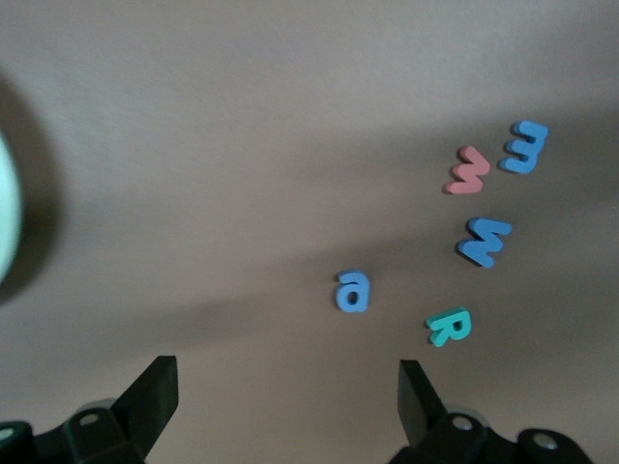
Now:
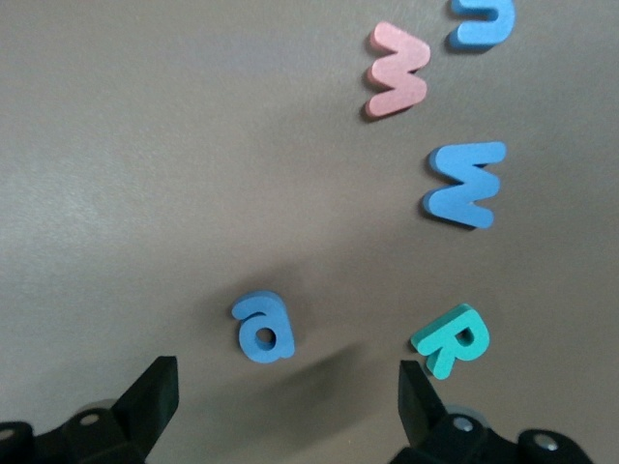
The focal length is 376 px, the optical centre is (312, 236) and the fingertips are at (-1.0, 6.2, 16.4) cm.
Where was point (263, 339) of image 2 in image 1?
[351, 297]
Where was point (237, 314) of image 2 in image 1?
[342, 280]
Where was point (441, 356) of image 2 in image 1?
[441, 333]
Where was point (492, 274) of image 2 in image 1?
[482, 294]
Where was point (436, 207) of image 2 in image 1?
[465, 249]
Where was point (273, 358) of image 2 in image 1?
[353, 310]
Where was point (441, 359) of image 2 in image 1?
[441, 335]
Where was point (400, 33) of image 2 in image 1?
[478, 153]
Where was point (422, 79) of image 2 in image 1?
[481, 181]
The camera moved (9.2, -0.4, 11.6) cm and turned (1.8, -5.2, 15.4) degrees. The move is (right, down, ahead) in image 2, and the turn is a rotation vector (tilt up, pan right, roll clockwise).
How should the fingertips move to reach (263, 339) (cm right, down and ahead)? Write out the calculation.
In image 1: (351, 297)
Lens distortion: small
Corrected for the turn = (351, 297) rotated by (-1.8, 5.2, -15.4) degrees = (403, 293)
Parallax in x = 403 - 263 = 140 px
Pixels from centre = 403 - 312 = 91 px
Depth = (focal length * move right - pixels from centre * move ahead) / parallax = (376 * 9.2 - 91 * 11.6) / 140 = (3459.2 - 1055.6) / 140 = 2403.6 / 140 = 17.2 cm
Right of the camera = (x - centre x) * depth / focal length = (263 - 312) * 17.2 / 376 = -2.2 cm
Down from the camera = (y - centre y) * depth / focal length = (339 - 236) * 17.2 / 376 = 4.7 cm
Offset = (right, down, depth) - fingertips = (-2.2, 4.7, 17.2) - (-1.0, 6.2, 16.4) = (-1.2, -1.5, 0.8) cm
Is that point where the fingertips would close? maybe
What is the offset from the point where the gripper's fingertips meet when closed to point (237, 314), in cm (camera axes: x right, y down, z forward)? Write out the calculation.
In image 1: (342, 280)
Lens distortion: small
Corrected for the turn = (342, 280) rotated by (-1.8, 5.2, -15.4) degrees = (389, 278)
Parallax in x = 389 - 237 = 152 px
Pixels from centre = 389 - 312 = 77 px
Depth = (focal length * move right - pixels from centre * move ahead) / parallax = (376 * 9.2 - 77 * 11.6) / 152 = (3459.2 - 893.2) / 152 = 2566 / 152 = 16.9 cm
Right of the camera = (x - centre x) * depth / focal length = (237 - 312) * 16.9 / 376 = -3.4 cm
Down from the camera = (y - centre y) * depth / focal length = (314 - 236) * 16.9 / 376 = 3.5 cm
Offset = (right, down, depth) - fingertips = (-3.4, 3.5, 16.9) - (-1.0, 6.2, 16.4) = (-2.4, -2.7, 0.5) cm
Is that point where the fingertips would close? no
